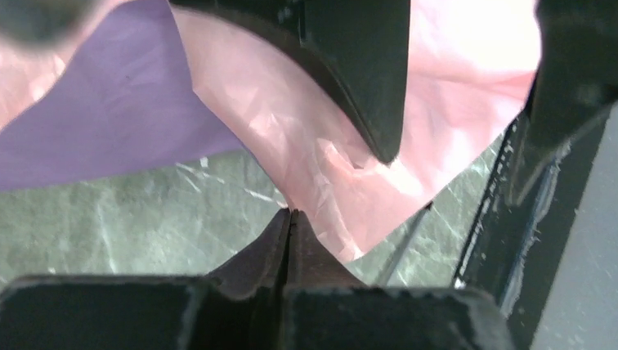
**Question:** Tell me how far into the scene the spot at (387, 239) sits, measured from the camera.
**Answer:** 319 mm.

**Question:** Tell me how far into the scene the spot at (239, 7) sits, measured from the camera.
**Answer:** 85 mm.

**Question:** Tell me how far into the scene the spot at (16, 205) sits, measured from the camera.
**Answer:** 235 mm.

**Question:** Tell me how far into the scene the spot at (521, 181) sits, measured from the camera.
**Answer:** 121 mm.

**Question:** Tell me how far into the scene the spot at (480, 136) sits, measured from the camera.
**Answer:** 208 mm.

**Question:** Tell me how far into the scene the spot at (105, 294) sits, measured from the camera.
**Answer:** 33 mm.

